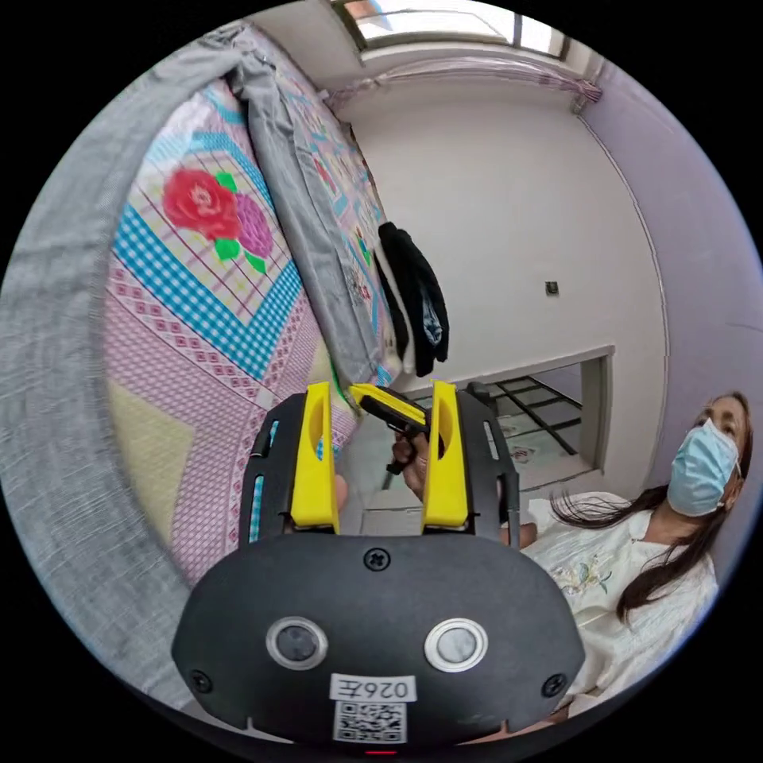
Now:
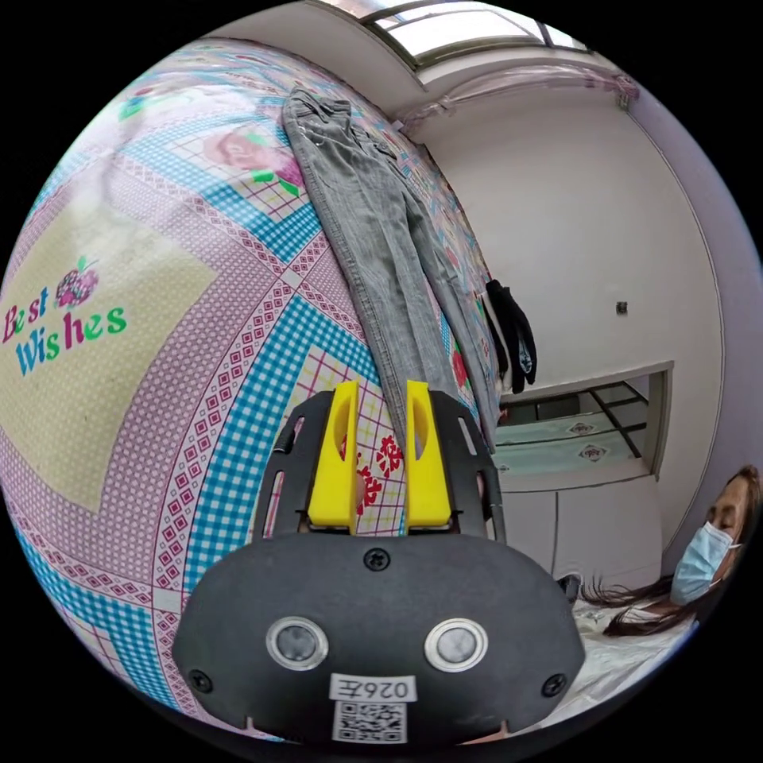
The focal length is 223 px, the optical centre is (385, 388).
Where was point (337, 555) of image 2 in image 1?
on the gripper
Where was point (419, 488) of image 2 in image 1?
moved
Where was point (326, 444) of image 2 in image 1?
moved
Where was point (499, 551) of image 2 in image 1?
on the gripper
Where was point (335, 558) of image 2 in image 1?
on the gripper
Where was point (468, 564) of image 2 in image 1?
on the gripper
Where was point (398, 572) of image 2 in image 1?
on the gripper
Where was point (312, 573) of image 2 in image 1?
on the gripper
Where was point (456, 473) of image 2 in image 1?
on the gripper
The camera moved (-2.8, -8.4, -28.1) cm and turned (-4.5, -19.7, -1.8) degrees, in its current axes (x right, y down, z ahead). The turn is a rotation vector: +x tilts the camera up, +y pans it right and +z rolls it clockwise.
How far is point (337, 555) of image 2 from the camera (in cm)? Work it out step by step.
Match in image 1: it moves with the camera, so can't triangulate
Depth ≈ 4.7 cm
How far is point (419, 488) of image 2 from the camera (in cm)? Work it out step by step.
Match in image 1: it moved, so can't triangulate
Depth ≈ 7.0 cm
